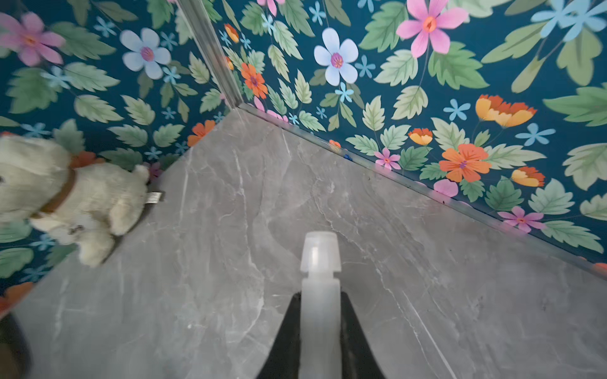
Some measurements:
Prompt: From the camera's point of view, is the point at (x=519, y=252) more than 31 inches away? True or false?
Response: False.

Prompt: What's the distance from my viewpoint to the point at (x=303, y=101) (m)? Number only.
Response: 0.473

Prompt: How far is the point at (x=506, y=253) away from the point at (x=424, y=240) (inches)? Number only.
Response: 5.0

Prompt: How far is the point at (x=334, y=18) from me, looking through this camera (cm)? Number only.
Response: 31.3

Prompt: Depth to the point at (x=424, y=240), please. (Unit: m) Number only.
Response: 0.373

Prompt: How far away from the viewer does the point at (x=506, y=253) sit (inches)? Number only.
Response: 13.8

